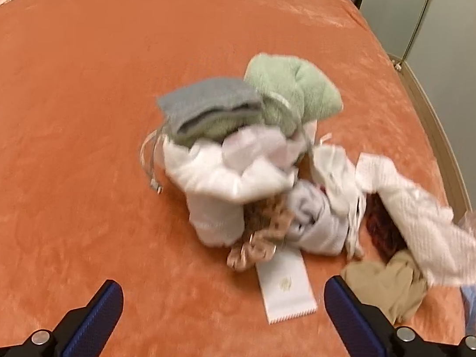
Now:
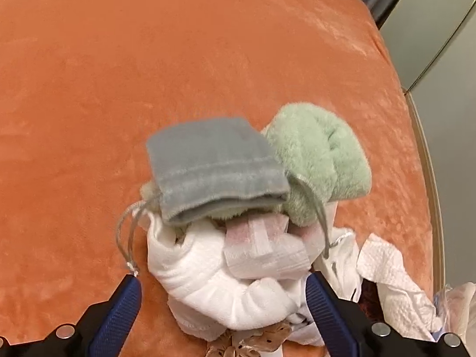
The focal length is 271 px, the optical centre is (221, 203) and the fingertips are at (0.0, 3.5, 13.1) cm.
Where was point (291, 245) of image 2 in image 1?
[272, 135]
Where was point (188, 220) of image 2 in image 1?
[191, 132]
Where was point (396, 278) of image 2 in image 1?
[389, 178]
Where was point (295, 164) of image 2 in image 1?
[266, 86]
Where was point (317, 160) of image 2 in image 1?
[282, 80]
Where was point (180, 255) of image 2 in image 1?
[189, 157]
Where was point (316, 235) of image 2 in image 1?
[298, 138]
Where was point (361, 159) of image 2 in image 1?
[327, 82]
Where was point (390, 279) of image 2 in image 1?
[384, 180]
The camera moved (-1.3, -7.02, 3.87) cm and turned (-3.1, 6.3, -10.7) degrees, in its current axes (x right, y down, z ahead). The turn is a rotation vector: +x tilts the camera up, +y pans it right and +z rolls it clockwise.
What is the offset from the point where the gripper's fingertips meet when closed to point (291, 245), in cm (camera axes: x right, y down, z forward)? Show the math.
Same point in image 1: (272, 135)
Lens distortion: small
Without the rotation = (272, 135) rotated by (3.1, -6.3, 10.7) degrees = (255, 128)
Shift in y = 128 - 245 = -117 px
Pixels from centre = 128 - 203 = -75 px
Depth = (focal length * move down - pixels from centre * move ahead) / shift = (271 * (-7.02) - (-75) * 3.87) / (-117) = (-1902.42 - (-290.25)) / (-117) = -1612.17 / (-117) = 13.8 cm
Right of the camera = (x - centre x) * depth / focal length = (291 - 221) * 13.8 / 271 = 3.6 cm
Down from the camera = (y - centre y) * depth / focal length = (245 - 203) * 13.8 / 271 = 2.1 cm
Offset = (right, down, depth) - fingertips = (3.6, 2.1, 13.8) - (0.0, 3.5, 13.1) = (3.6, -1.4, 0.7) cm
Between the fingers? maybe
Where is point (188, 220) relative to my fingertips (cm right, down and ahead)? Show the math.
Same point in image 1: (191, 132)
Lens distortion: small
Without the rotation = (191, 132) rotated by (3.1, -6.3, 10.7) degrees = (175, 108)
Shift in y = 108 - 220 = -112 px
Pixels from centre = 108 - 203 = -95 px
Depth = (focal length * move down - pixels from centre * move ahead) / shift = (271 * (-7.02) - (-95) * 3.87) / (-112) = (-1902.42 - (-367.65)) / (-112) = -1534.77 / (-112) = 13.7 cm
Right of the camera = (x - centre x) * depth / focal length = (188 - 221) * 13.7 / 271 = -1.7 cm
Down from the camera = (y - centre y) * depth / focal length = (220 - 203) * 13.7 / 271 = 0.9 cm
Offset = (right, down, depth) - fingertips = (-1.7, 0.9, 13.7) - (0.0, 3.5, 13.1) = (-1.7, -2.6, 0.6) cm
Between the fingers? no
